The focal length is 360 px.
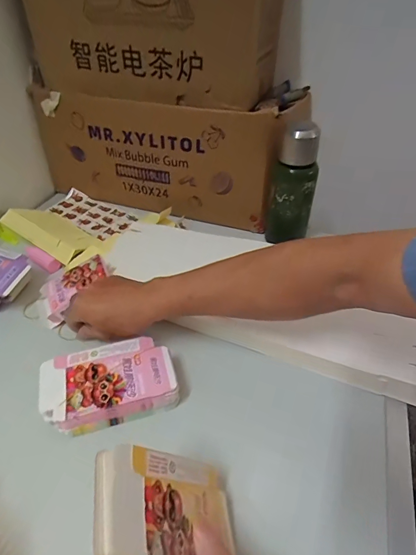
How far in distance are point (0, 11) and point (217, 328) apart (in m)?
0.663

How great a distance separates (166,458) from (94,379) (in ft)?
0.534

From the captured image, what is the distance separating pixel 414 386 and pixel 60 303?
470 millimetres

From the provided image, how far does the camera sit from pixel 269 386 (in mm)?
516

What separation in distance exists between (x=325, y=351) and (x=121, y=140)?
21.03 inches

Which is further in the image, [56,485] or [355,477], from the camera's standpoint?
[355,477]

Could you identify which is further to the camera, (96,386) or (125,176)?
(125,176)

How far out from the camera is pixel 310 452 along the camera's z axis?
0.487 m

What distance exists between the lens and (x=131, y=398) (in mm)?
399

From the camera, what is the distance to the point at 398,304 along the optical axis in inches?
12.72

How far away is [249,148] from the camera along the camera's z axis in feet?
2.061

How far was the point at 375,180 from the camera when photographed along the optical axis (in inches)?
22.72

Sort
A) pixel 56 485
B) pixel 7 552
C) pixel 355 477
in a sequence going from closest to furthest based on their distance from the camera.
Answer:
pixel 7 552, pixel 56 485, pixel 355 477

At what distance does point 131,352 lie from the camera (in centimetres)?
44.4

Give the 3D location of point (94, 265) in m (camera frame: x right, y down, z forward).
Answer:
(-0.170, -0.018, 0.551)

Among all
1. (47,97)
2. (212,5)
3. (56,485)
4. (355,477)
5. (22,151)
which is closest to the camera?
(56,485)

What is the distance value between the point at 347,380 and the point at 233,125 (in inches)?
17.19

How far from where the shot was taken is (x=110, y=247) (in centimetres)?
64.2

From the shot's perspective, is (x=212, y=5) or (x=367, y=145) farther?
(x=212, y=5)

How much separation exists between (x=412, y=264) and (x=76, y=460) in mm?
400

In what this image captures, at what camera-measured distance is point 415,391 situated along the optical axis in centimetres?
42.4

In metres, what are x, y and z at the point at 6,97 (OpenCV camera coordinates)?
(-0.399, -0.356, 0.722)

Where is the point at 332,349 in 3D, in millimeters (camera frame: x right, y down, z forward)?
(158, 92, 462)
